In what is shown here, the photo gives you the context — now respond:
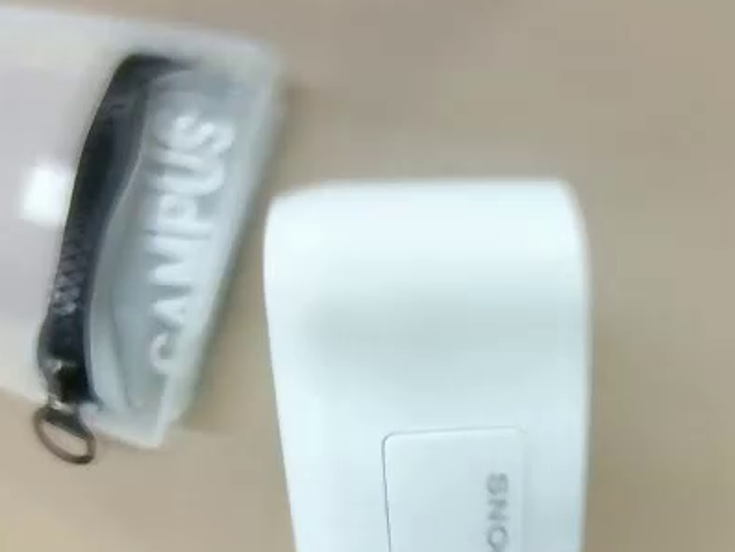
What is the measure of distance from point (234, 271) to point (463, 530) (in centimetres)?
31.2

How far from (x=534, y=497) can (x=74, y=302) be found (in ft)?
0.853

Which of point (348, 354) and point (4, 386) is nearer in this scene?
point (348, 354)

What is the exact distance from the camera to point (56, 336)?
0.302 m

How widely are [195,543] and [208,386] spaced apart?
0.104 metres

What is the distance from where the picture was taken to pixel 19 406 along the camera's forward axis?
41.0cm

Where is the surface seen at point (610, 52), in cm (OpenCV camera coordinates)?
(14.9, -14.3, 38.7)

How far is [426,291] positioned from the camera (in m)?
0.106

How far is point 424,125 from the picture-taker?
1.291 ft

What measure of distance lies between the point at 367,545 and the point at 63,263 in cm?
25.1

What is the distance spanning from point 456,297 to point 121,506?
1.224ft

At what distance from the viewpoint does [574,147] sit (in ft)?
1.266

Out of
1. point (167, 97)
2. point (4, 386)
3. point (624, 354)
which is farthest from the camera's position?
point (4, 386)

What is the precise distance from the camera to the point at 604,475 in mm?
376

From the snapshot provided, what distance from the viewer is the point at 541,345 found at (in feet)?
0.344

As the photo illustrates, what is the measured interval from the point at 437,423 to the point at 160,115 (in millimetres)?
294

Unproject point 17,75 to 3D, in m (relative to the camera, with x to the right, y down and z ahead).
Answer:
(-0.249, -0.148, 0.421)

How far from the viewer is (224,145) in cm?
37.6

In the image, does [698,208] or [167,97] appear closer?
[167,97]

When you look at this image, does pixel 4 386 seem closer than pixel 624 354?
No

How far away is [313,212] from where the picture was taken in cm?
10.9

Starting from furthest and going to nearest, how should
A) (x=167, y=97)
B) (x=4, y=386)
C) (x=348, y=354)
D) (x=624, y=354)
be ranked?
(x=4, y=386)
(x=624, y=354)
(x=167, y=97)
(x=348, y=354)

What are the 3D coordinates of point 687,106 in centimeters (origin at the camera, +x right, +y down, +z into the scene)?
(19.9, -11.1, 38.1)
